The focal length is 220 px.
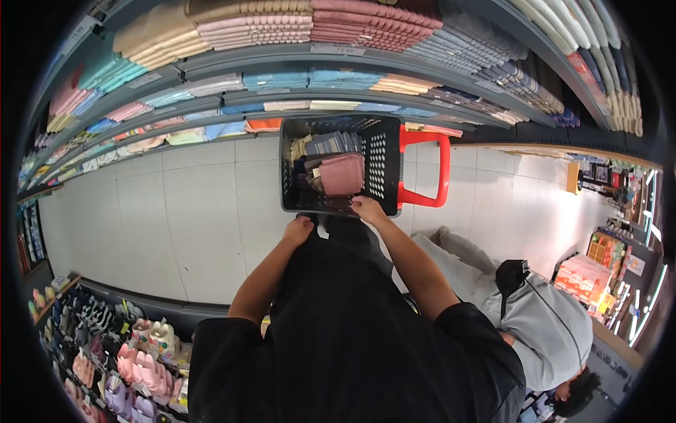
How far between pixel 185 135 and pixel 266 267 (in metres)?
1.063

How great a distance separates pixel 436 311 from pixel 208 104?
0.829m

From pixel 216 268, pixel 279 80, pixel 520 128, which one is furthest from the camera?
pixel 216 268

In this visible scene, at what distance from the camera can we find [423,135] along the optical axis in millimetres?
624

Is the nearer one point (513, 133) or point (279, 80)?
point (279, 80)

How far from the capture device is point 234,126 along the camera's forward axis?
979 millimetres

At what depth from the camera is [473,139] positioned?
1137mm

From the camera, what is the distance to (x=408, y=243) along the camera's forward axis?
48.6 centimetres

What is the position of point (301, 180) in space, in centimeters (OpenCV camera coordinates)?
(-23.8, -18.9, 112.5)

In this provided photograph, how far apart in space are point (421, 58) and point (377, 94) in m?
0.312

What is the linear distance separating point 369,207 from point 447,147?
0.286 m

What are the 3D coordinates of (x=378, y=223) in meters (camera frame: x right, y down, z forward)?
(0.084, 0.019, 0.564)

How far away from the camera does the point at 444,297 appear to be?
13.24 inches

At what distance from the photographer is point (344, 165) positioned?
3.250ft

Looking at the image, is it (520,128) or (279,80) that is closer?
(279,80)

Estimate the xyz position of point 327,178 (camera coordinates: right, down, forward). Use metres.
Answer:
(-0.094, -0.181, 1.032)

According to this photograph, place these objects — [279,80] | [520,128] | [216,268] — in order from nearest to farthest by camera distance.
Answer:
[279,80] → [520,128] → [216,268]

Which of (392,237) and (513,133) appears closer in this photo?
(392,237)

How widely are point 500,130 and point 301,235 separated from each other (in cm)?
113.4

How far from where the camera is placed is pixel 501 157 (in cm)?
181.5

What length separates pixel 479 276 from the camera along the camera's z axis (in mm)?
881

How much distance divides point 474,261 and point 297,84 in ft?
4.384

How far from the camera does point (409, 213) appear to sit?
5.350ft
